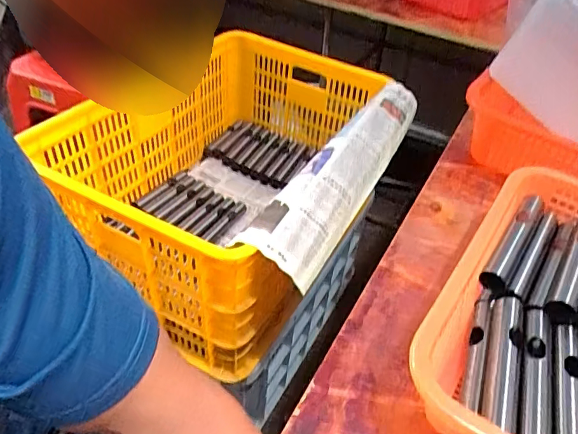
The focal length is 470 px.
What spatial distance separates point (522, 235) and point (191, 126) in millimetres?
804

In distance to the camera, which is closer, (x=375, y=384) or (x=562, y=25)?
(x=375, y=384)

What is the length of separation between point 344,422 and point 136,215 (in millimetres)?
367

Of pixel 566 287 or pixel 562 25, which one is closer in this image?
pixel 566 287

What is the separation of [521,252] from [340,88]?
2.430 ft

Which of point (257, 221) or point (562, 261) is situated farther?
point (257, 221)

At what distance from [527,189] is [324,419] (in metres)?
0.33

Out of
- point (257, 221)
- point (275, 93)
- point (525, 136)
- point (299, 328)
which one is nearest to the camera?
point (525, 136)

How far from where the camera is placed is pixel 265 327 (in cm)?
77.1

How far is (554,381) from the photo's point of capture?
37.7 centimetres

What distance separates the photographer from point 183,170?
3.470ft

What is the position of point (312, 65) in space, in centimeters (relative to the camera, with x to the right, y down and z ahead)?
(5.2, -33.4, 104.2)

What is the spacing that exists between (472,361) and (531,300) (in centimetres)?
8.4

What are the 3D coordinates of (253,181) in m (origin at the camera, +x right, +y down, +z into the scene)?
(-0.081, -0.082, 1.095)

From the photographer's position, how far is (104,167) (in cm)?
89.4

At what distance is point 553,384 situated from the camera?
1.236 ft

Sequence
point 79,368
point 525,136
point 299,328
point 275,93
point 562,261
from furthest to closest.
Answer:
point 275,93
point 299,328
point 525,136
point 562,261
point 79,368

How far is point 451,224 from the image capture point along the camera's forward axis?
0.57 meters

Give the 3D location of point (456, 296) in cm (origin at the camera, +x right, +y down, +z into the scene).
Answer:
(14.1, 6.7, 38.7)

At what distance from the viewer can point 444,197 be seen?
62.1 cm

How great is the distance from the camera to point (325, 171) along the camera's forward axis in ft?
2.35

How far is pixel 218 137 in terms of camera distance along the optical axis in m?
1.13

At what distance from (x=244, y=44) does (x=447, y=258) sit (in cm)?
74.6
